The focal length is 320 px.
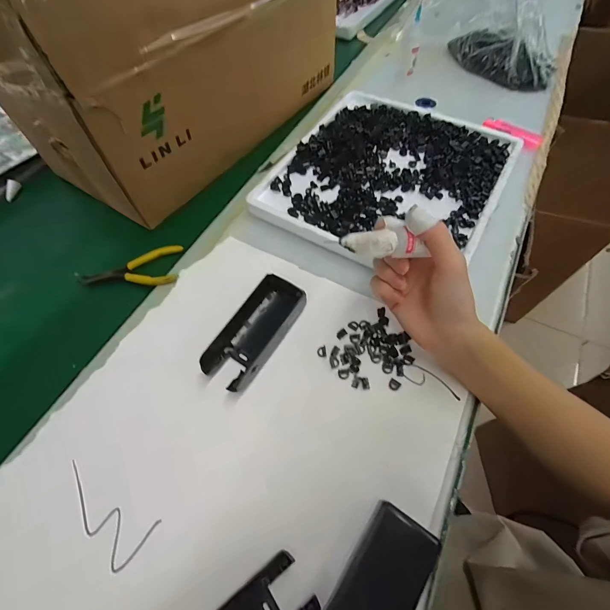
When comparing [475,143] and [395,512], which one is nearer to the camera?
[395,512]

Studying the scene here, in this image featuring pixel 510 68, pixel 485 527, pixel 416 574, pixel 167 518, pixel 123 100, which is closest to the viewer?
pixel 416 574

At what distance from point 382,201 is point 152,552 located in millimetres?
392

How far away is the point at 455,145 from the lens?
418 mm

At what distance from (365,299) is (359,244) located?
0.323ft

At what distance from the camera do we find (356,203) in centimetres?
37.6

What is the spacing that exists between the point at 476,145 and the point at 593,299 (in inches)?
59.32

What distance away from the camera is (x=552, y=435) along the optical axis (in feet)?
0.885

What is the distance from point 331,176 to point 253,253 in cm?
13.9

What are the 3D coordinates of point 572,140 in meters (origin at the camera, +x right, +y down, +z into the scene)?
(0.539, -0.331, 0.652)

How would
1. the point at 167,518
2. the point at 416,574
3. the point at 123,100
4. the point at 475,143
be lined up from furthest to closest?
the point at 475,143
the point at 123,100
the point at 167,518
the point at 416,574

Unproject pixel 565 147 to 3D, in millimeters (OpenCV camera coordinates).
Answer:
(539, -326, 670)

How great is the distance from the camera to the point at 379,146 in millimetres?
424

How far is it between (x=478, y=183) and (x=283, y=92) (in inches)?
12.39

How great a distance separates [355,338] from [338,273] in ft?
0.265

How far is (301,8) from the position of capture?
43.7cm

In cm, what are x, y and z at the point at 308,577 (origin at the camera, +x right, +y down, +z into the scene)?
(0.3, 19.1, 22.6)

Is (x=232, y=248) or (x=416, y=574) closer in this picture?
(x=416, y=574)

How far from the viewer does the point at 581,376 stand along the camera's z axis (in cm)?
100.7

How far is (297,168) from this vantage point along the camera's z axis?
1.333 ft

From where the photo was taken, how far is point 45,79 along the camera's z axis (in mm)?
261

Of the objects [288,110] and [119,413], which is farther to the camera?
[288,110]

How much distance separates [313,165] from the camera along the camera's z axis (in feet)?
1.340
